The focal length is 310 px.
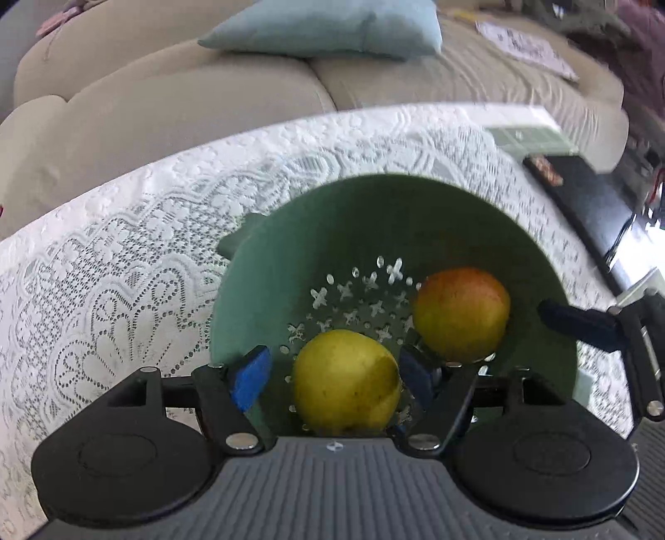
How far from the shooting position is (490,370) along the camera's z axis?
194 mm

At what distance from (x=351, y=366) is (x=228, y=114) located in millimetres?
402

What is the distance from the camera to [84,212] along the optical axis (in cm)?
29.5

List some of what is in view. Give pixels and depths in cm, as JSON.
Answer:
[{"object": "green colander bowl", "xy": [291, 249], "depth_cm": 18.7}, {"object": "red-yellow fruit", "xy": [461, 314], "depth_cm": 16.8}, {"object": "yellow fruit", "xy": [347, 380], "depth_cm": 13.6}]

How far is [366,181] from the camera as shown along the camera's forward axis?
0.185 metres

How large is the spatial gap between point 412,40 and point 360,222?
1.371 feet

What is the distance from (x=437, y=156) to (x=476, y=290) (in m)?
0.213

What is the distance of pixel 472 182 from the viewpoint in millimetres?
302

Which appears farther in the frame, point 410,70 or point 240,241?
point 410,70

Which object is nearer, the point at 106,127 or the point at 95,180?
the point at 95,180

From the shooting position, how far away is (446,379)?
100mm

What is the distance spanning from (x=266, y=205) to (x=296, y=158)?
7.3 cm

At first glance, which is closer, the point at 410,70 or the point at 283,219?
the point at 283,219

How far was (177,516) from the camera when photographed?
0.120ft

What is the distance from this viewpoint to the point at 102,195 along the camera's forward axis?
1.008ft

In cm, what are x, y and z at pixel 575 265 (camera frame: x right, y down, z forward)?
(24.9, -1.2, 24.8)

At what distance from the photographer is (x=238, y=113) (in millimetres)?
387

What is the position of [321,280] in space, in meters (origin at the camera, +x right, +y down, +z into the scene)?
(-0.009, 0.002, 0.228)
